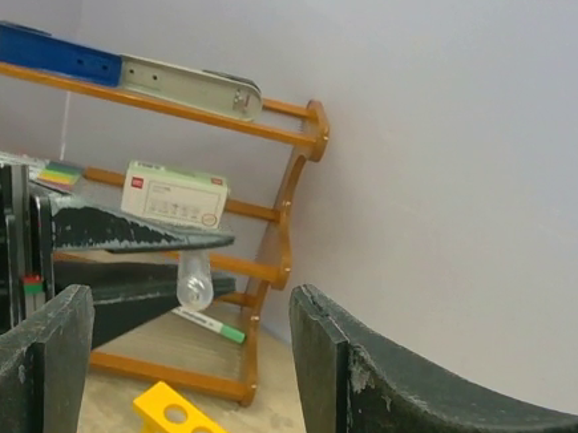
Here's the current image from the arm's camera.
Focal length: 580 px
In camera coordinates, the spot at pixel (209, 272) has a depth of 0.238 metres.
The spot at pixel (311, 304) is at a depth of 0.128 metres.
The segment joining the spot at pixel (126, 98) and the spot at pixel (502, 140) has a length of 0.364 metres.
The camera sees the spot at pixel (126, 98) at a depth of 0.539 metres.
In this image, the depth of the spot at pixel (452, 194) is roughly 0.628 metres.
